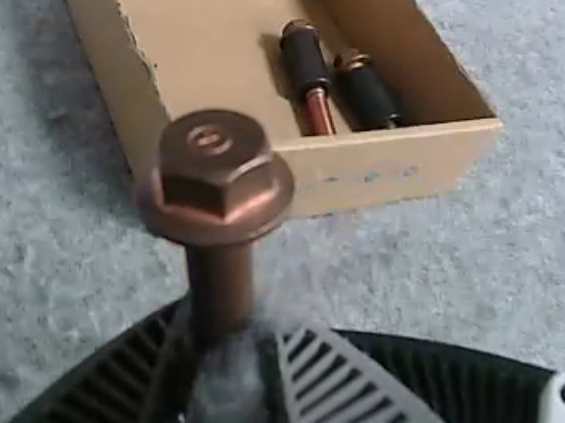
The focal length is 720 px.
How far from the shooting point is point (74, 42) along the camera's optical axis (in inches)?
12.59

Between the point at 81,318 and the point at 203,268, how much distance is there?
0.499ft

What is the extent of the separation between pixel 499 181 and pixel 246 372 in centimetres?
28.2

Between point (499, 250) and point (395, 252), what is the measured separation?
0.056 m

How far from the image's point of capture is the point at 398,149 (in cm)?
29.1

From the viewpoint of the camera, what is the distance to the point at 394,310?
29.7 cm

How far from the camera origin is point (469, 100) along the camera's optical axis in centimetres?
33.3

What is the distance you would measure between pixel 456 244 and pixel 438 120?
61 mm

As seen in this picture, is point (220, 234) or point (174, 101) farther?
point (174, 101)

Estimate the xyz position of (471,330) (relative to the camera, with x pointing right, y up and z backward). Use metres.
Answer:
(0.078, -0.050, -0.305)

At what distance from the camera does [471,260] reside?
329 mm

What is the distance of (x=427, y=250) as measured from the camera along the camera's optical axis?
323 millimetres

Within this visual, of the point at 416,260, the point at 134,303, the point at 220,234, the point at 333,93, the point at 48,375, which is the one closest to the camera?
the point at 220,234

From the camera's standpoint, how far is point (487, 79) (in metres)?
0.418

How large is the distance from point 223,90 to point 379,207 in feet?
0.294

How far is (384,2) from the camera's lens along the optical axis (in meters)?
0.372

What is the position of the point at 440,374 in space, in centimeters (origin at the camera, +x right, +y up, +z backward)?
(2.9, -3.0, -13.4)

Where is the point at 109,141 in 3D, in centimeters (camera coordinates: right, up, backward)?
(-7.1, 2.9, -29.4)

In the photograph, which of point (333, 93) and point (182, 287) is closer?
point (182, 287)

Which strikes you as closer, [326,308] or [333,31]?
[326,308]

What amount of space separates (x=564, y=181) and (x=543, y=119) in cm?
4.5

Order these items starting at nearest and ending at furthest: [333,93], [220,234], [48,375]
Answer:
[220,234] → [48,375] → [333,93]

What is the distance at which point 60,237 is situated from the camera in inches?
10.26
